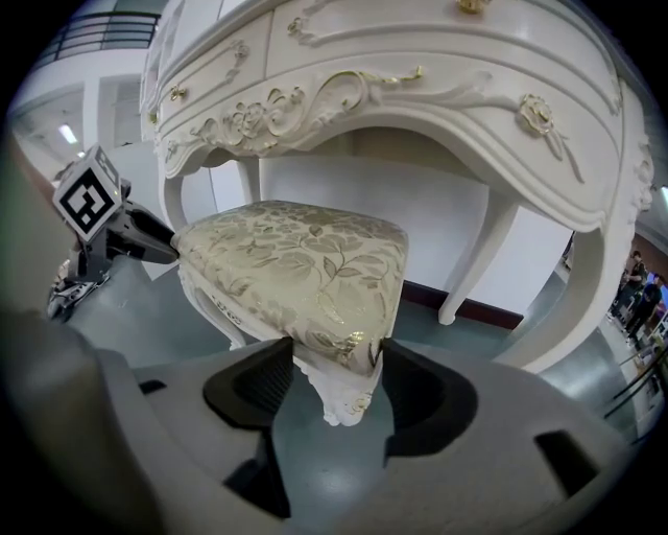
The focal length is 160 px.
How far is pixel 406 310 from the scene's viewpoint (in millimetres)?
612

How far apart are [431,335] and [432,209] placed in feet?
1.519

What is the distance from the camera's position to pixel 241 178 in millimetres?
568

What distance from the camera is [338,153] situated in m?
0.390

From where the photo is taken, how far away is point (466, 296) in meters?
0.434

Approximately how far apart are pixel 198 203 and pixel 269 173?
806 mm

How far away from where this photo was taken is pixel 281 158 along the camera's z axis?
573 millimetres

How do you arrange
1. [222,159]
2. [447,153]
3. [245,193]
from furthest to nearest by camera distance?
[245,193]
[222,159]
[447,153]

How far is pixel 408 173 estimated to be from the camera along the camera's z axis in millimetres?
434

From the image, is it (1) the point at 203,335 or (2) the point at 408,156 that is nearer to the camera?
(2) the point at 408,156

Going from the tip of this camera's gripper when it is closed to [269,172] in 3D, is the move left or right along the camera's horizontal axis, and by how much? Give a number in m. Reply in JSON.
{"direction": "left", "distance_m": 0.298}

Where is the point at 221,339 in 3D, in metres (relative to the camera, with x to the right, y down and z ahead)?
(-0.423, 0.279, 0.471)

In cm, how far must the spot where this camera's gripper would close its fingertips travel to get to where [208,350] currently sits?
62.5

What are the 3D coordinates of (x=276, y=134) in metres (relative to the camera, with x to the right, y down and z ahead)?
(-0.062, -0.132, 0.128)

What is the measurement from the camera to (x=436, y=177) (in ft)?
1.319

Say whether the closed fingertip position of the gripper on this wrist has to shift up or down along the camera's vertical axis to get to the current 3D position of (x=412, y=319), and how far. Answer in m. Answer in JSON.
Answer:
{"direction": "down", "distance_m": 0.173}

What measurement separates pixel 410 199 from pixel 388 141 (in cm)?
20.4

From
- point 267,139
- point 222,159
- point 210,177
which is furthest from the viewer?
point 210,177

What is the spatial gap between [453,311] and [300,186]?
785mm

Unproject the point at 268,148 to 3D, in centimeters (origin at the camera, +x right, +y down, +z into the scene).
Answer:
(-7.6, -12.8, 14.5)

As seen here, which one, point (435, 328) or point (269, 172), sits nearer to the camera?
point (435, 328)

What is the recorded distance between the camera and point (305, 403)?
15.03 inches

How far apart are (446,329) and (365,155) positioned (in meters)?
0.685

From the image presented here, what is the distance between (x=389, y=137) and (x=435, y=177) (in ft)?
0.647

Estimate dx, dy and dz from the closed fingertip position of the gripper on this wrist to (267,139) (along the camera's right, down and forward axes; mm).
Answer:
(-67, -187, 29)

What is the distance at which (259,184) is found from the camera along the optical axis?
623 mm

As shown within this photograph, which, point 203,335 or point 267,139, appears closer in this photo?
point 267,139
